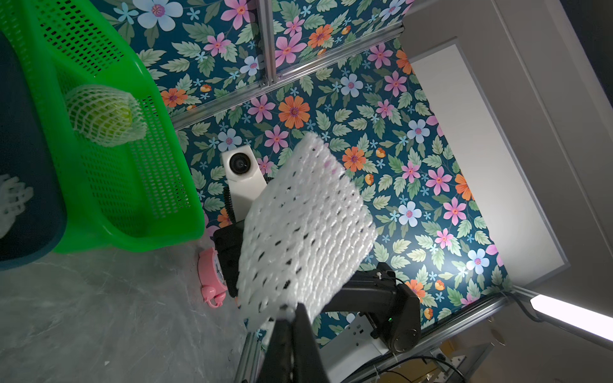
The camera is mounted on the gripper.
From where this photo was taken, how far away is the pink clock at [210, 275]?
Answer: 557 mm.
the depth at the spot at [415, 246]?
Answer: 813 mm.
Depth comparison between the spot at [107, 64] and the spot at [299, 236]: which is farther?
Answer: The spot at [107, 64].
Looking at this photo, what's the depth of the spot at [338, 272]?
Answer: 113 mm.
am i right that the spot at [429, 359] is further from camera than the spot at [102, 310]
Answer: Yes.
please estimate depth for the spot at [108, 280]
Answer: 300 mm.
